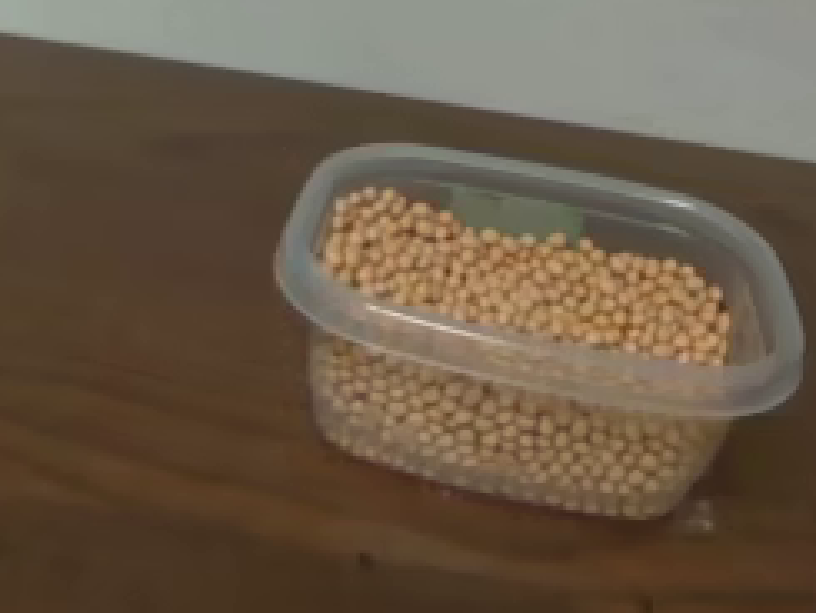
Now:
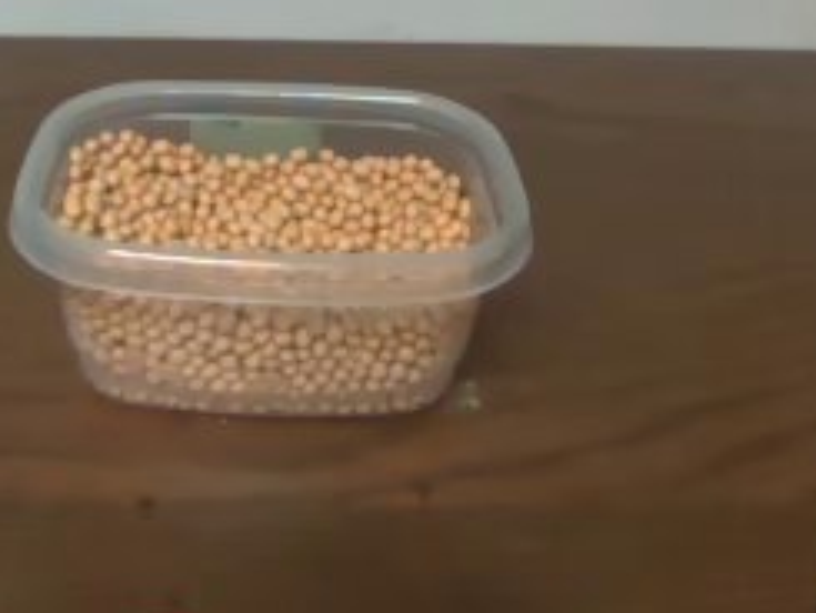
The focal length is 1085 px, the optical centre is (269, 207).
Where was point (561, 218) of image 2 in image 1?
[813, 346]
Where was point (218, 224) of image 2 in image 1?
[468, 296]
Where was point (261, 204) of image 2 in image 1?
[513, 283]
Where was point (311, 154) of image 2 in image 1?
[569, 241]
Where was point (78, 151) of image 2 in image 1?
[342, 202]
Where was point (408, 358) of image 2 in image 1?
[649, 466]
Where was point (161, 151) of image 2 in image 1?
[420, 214]
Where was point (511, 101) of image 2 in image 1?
[768, 216]
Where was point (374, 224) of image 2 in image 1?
[625, 323]
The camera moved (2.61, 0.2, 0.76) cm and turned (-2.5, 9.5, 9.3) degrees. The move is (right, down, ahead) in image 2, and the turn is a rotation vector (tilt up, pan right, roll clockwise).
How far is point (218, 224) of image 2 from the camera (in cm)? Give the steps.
Same point in image 1: (468, 296)
Lens distortion: small
With the camera's turn undone = (468, 296) rotated by (2.5, -9.5, -9.3) degrees = (294, 229)
Parallax in x = 294 - 218 = 76 px
Pixels from centre = 294 - 269 = 25 px
Depth = (focal length * move right - pixels from centre * move ahead) / parallax = (1085 * 2.61 - 25 * 0.76) / 76 = (2831.85 - 19) / 76 = 2812.85 / 76 = 37.0 cm
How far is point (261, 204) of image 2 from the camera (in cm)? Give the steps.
Same point in image 1: (513, 283)
Lens distortion: small
With the camera's turn undone = (513, 283) rotated by (2.5, -9.5, -9.3) degrees = (335, 209)
Parallax in x = 335 - 261 = 74 px
Pixels from centre = 335 - 269 = 66 px
Depth = (focal length * move right - pixels from centre * move ahead) / parallax = (1085 * 2.61 - 66 * 0.76) / 74 = (2831.85 - 50.16) / 74 = 2781.69 / 74 = 37.6 cm
